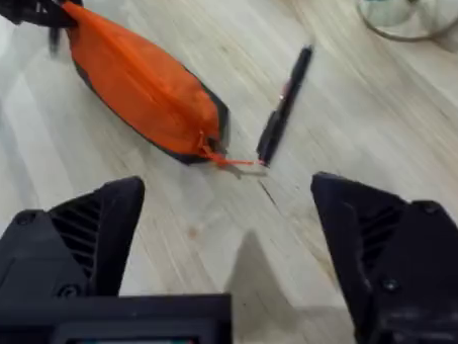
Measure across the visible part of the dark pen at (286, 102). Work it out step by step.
True size ≈ 13.7 cm
Endpoints: (259, 162), (312, 46)
Size in pixels = √((312 - 259)² + (162 - 46)²) = 128 px
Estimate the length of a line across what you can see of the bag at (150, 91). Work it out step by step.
True size ≈ 8.2 cm
Endpoints: (125, 122), (177, 60)
Size in pixels = √((177 - 125)² + (122 - 60)²) = 81 px
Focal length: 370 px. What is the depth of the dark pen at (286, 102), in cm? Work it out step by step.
Distance from the camera = focal length · true size / size in pixels = 370 · 13.7 / 128 = 39.6 cm
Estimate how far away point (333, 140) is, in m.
0.354
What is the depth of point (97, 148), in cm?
43.7
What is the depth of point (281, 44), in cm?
40.4
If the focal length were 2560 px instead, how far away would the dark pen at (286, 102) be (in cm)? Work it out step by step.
Distance from the camera = focal length · true size / size in pixels = 2560 · 13.7 / 128 = 274.0 cm
